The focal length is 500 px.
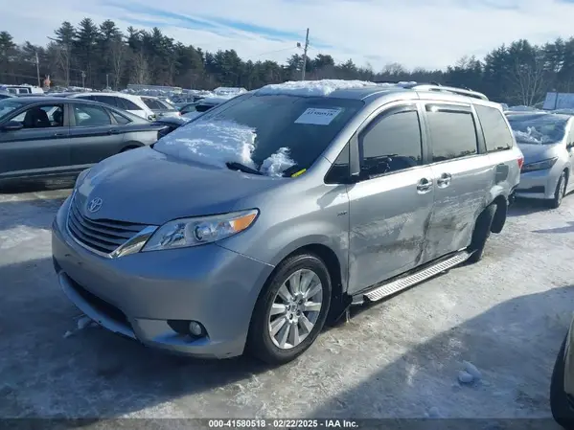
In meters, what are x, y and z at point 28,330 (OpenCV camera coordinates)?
(-1.81, 0.81, 3.50)

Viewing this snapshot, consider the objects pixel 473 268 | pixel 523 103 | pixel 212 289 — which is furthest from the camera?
pixel 523 103

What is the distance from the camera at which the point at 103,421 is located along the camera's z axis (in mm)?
2675

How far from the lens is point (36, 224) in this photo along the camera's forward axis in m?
5.88

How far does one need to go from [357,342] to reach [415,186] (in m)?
1.31

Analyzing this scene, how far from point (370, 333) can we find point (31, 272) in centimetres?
303

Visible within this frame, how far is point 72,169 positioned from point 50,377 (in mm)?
5364

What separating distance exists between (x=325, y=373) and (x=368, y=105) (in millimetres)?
1964

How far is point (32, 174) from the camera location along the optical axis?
7340 millimetres

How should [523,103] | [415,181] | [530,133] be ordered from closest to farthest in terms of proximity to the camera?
[415,181], [530,133], [523,103]

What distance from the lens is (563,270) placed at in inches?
225

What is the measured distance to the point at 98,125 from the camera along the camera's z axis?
815 cm

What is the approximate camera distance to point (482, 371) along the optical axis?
3.47m

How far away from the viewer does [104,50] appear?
226 feet

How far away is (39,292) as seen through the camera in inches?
162

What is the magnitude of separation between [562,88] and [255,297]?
231 ft

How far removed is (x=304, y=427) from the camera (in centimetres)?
278

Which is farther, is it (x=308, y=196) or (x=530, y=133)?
(x=530, y=133)

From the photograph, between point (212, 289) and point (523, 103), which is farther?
point (523, 103)

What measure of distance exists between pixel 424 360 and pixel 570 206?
7.13 metres

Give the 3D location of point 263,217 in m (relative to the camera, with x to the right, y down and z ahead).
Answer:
(-0.14, 0.02, 2.94)

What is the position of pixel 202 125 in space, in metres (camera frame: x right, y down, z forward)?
(-0.73, -0.78, 4.35)

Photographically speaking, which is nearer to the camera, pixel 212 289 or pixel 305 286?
pixel 212 289
